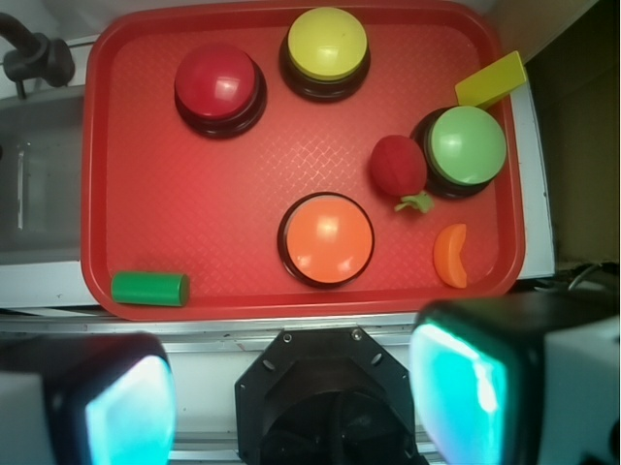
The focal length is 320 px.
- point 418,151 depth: 26.7 cm.
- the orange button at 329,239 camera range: 26.4 cm.
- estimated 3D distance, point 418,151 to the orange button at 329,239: 10.6 cm.
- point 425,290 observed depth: 29.6 cm.
